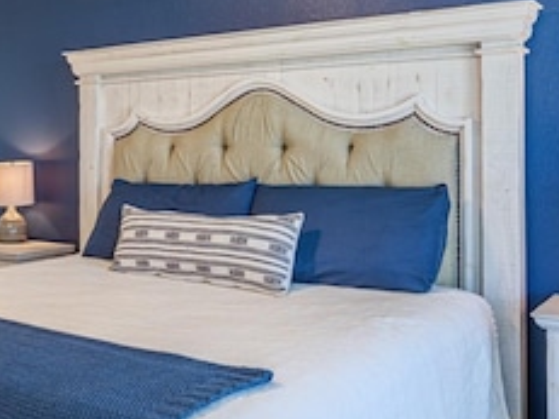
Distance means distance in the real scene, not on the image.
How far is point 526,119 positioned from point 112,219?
1604 millimetres

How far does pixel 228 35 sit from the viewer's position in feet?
10.8

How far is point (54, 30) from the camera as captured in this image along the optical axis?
3889mm

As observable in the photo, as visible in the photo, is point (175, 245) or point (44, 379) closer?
point (44, 379)

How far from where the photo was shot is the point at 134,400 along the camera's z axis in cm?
138

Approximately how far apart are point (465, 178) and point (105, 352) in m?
1.70

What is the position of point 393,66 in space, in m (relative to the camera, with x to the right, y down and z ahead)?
(0.41, -0.55, 3.03)

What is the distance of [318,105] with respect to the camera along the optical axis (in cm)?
315

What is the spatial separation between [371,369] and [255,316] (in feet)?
1.46

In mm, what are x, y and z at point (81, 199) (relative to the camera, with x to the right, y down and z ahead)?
(-999, -44, 3719)

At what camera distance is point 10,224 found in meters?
3.78

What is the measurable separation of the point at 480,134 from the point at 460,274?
504 mm

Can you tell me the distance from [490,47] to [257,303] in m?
1.25

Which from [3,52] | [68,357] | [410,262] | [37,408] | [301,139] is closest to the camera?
[37,408]

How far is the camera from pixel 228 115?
3.30 meters

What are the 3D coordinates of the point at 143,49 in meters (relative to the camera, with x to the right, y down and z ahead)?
(-0.63, -0.75, 3.47)

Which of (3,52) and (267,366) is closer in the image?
(267,366)

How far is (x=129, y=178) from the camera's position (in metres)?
3.51

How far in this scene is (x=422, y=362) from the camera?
6.86 feet

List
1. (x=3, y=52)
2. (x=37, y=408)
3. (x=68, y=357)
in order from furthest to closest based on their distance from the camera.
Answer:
1. (x=3, y=52)
2. (x=68, y=357)
3. (x=37, y=408)

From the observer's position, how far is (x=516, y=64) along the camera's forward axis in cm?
283

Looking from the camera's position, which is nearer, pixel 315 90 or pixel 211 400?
pixel 211 400

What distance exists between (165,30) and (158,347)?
2.15 meters
